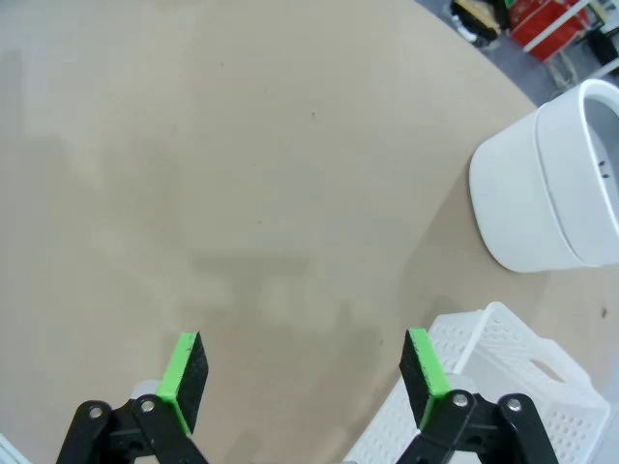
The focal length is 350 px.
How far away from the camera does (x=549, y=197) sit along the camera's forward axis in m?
0.199

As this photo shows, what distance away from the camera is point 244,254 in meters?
0.245

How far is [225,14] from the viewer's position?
0.876 ft

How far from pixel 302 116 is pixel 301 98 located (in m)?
0.017

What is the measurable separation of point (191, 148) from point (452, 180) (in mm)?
217

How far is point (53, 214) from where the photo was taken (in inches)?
8.66

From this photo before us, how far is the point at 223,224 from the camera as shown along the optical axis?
24.5cm

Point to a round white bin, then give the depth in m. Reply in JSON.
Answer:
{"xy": [542, 193], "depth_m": 0.204}

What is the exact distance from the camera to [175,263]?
0.772ft

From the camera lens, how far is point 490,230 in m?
0.269

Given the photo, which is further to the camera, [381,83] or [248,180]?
[381,83]

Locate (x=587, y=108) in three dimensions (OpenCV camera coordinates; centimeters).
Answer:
(22.5, -10.9, 20.5)

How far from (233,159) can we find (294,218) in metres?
0.064

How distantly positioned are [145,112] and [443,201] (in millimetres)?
255

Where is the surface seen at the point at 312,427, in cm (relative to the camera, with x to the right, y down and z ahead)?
(0.3, 13.8, 23.8)

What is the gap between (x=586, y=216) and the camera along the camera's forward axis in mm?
173

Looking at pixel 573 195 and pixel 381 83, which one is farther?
pixel 381 83
